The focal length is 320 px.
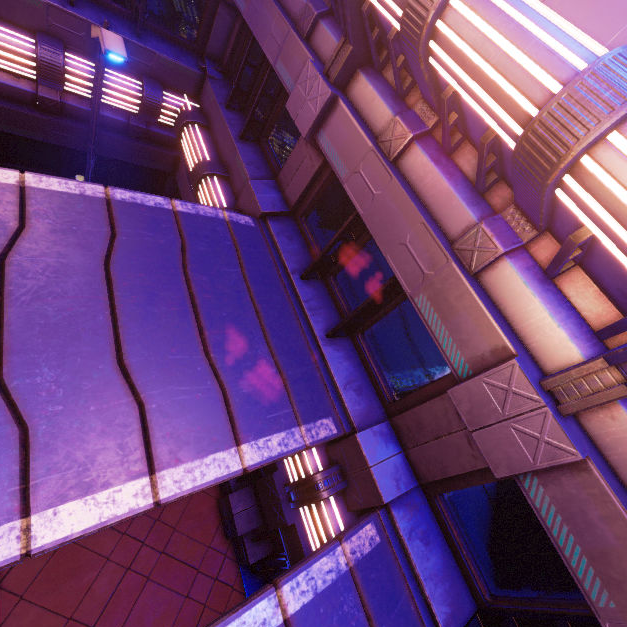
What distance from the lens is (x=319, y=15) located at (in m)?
5.16

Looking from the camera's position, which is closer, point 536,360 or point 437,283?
point 536,360

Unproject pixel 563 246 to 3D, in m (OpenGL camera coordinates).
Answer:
(1.97, 0.53, -2.51)

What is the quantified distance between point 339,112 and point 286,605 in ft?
18.9

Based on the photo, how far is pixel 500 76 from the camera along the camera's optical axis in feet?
8.02

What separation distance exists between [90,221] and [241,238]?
2095 mm

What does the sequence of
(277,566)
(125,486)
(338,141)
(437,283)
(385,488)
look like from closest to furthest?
(125,486) → (437,283) → (385,488) → (338,141) → (277,566)

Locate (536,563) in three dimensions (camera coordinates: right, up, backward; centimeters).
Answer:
(241, -270, -346)

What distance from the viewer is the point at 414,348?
14.8 feet

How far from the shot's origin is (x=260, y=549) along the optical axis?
23.3 feet

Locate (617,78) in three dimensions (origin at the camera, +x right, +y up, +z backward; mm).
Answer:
(1828, 1415, -1907)

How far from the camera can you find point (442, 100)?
3.11m

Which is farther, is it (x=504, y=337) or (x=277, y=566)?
(x=277, y=566)

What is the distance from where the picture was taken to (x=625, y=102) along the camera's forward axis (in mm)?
1871

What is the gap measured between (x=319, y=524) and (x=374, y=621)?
1.18 m

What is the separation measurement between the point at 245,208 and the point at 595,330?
568 cm

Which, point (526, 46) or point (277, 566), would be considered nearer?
point (526, 46)

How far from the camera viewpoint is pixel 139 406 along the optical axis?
10.4ft

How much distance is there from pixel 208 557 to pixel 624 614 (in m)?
7.37

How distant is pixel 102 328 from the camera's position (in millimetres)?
3368

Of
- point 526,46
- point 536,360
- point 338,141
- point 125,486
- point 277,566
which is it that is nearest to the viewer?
point 526,46

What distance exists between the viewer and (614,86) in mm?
1909

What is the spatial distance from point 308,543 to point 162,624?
3.54 metres
